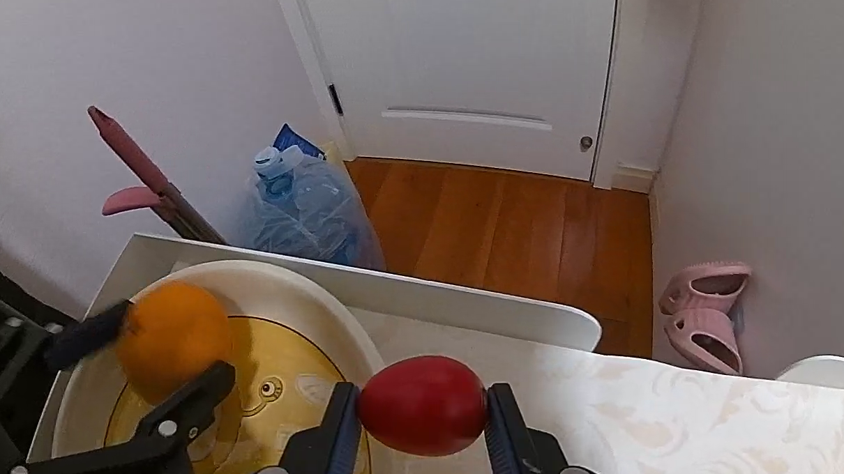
Give your best guess for how wide the red fruit at (423, 406) is.
Options: 16 mm | 34 mm
34 mm
distance from camera to the bowl?
Options: 139 mm | 95 mm | 296 mm | 203 mm
203 mm
Give the 3D distance separating the bowl at (299, 340) and the orange at (175, 330).
Options: 32 mm | 120 mm | 62 mm | 231 mm
62 mm
